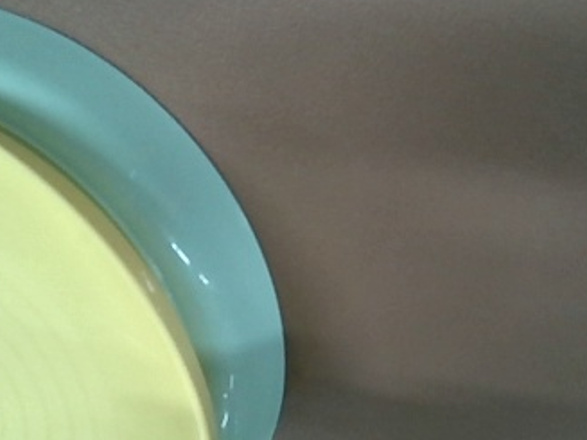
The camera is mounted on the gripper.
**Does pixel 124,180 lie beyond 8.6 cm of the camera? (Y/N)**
Y

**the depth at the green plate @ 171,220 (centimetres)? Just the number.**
16.8

